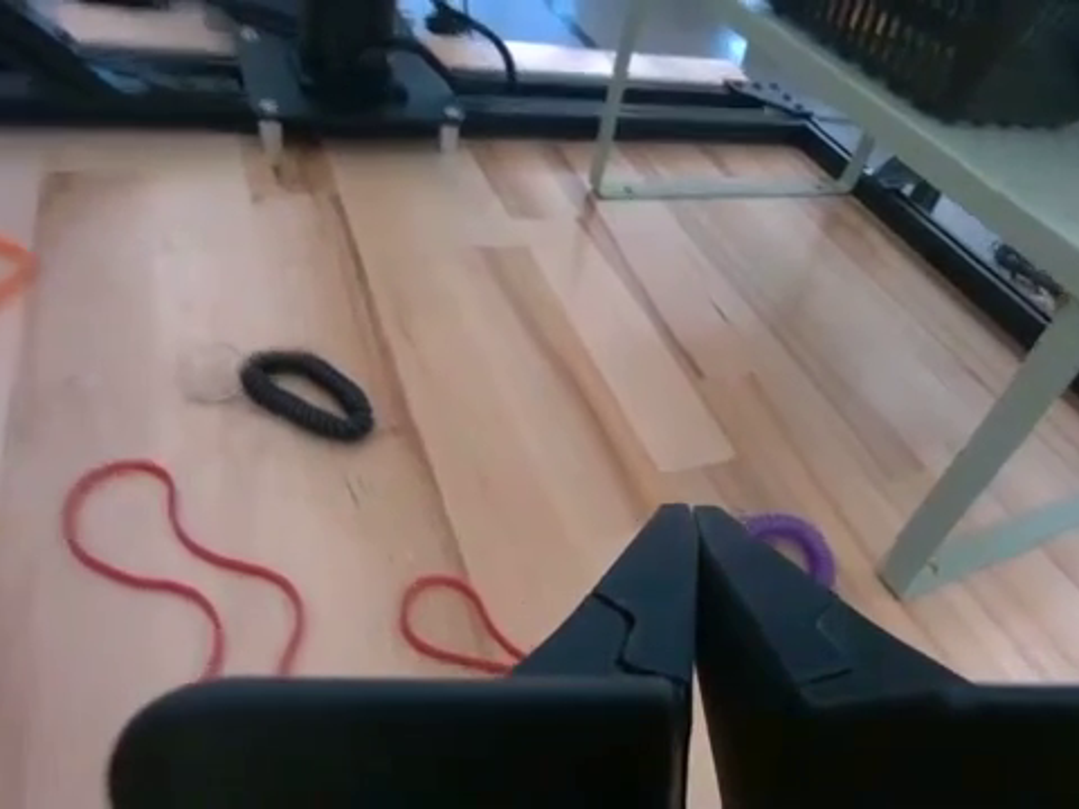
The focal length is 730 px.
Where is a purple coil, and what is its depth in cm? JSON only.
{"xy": [790, 529], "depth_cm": 30.1}
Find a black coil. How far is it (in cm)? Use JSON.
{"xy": [347, 428], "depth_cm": 28.9}
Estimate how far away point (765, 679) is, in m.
0.066
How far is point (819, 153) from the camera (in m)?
0.608
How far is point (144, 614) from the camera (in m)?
0.223
